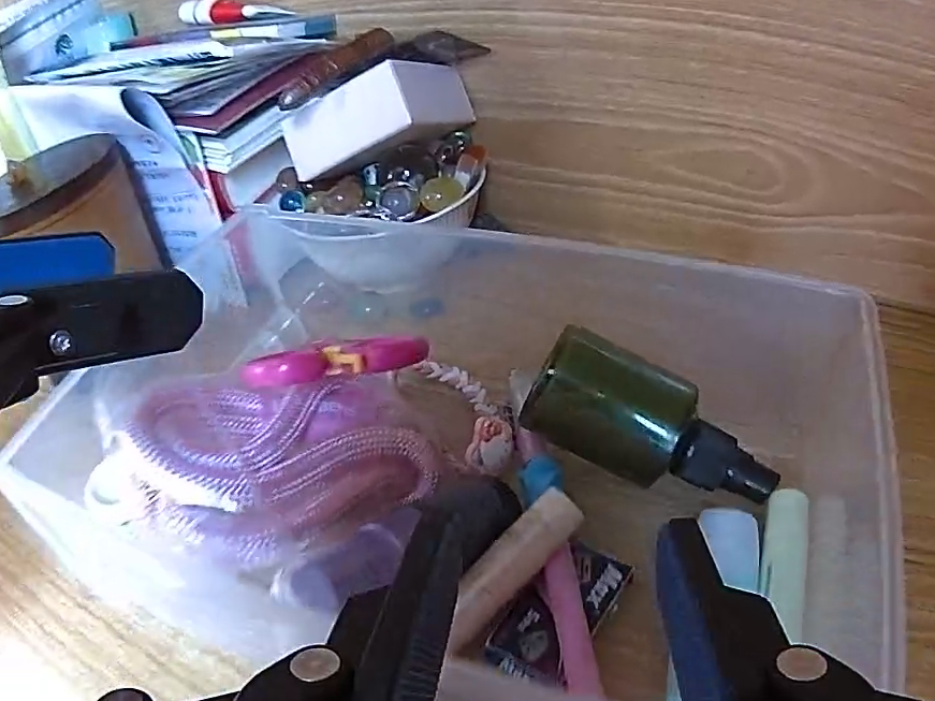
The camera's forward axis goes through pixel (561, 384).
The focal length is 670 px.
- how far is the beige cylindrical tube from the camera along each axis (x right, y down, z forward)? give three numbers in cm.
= (-1.0, 5.2, 19.1)
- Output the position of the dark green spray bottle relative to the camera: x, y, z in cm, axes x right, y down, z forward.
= (2.3, 1.0, 21.7)
